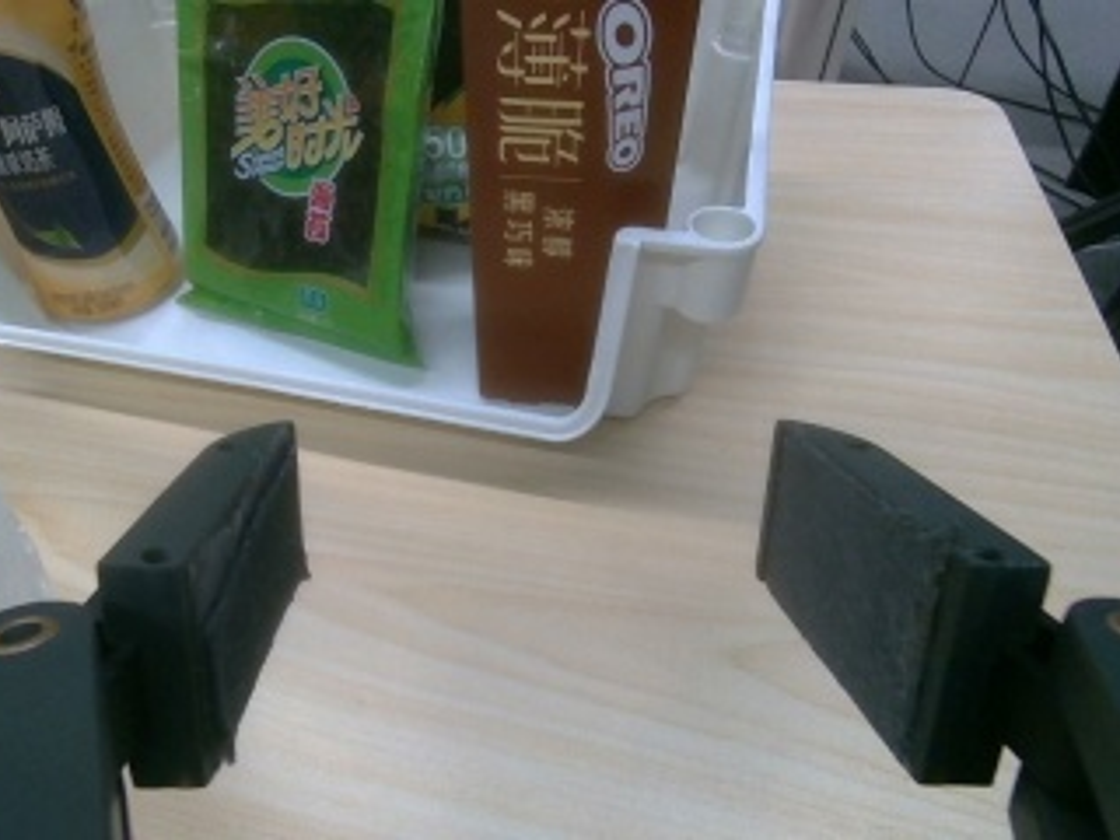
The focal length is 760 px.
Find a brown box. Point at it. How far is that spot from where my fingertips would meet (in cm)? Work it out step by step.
Where the fingertips would meet: at (525, 466), depth ≈ 11.2 cm
Brown box: at (565, 176), depth ≈ 19.6 cm
Ahead = object depth − fingertip depth = 19.6 − 11.2 = 8.4 cm
Right of the fingertips ≈ 1.7 cm
Down from the fingertips ≈ -7.0 cm
Straight-line distance = √(ahead² + right² + down²) = √(8.4² + 1.7² + (-7.0)²) = 11.1 cm
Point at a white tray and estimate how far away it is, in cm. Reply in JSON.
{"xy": [670, 281], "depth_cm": 19.6}
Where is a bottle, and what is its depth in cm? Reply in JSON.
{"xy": [22, 141], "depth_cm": 25.1}
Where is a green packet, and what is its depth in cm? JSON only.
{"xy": [309, 159], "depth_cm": 25.8}
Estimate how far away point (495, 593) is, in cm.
21.6
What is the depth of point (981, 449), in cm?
24.1
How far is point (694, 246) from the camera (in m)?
0.19
